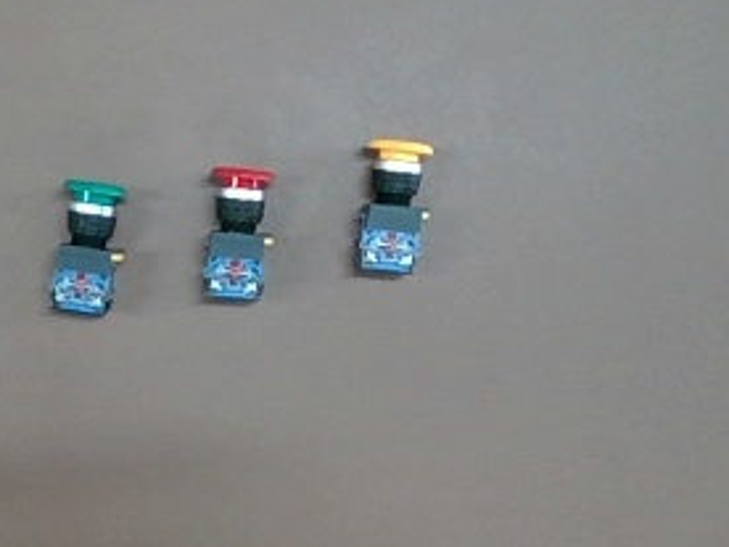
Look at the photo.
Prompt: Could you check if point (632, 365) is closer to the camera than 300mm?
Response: no

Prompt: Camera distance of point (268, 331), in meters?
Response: Looks like 0.638m.

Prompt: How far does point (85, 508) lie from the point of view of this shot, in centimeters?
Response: The depth is 62.3cm.

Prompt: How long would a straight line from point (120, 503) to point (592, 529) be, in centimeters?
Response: I'd say 30.5cm.

